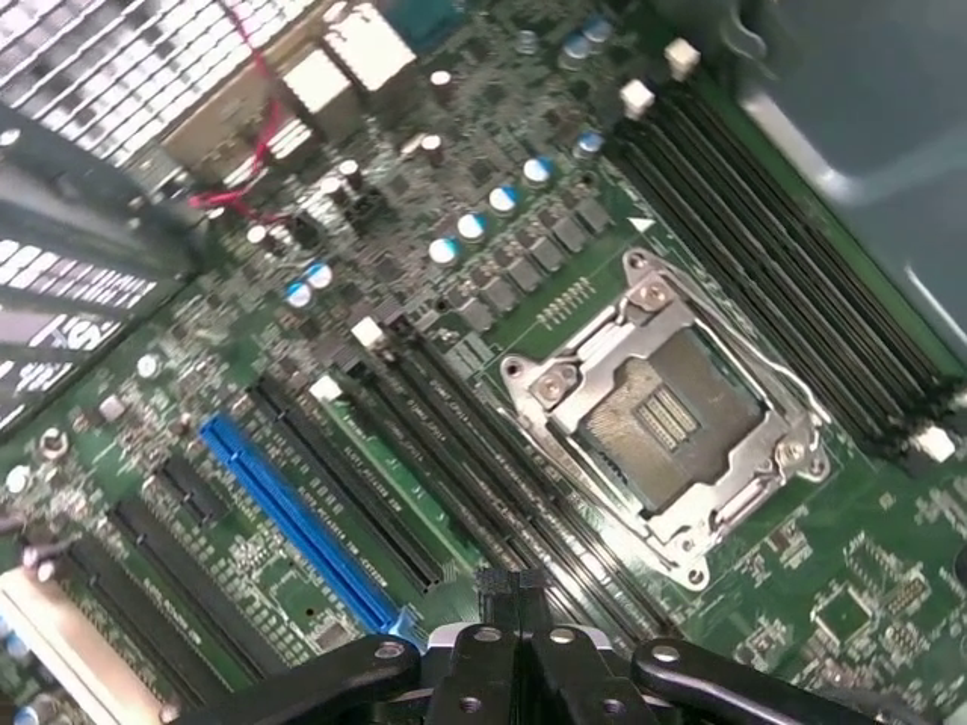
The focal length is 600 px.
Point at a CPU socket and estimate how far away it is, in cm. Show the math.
Pixel: (659, 407)
Endpoints: (587, 326), (755, 507)
Size in the image = sqrt((755 - 587)^2 + (507 - 326)^2) = 247 px
Physical size: about 8.3 cm
Distance from the camera = focal length * physical size / size in the image = 600 * 8.3 / 247 = 20.2 cm
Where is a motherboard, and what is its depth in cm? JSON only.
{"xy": [535, 320], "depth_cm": 20.5}
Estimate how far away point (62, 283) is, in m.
0.155
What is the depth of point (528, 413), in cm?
20.2
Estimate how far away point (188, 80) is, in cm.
15.9
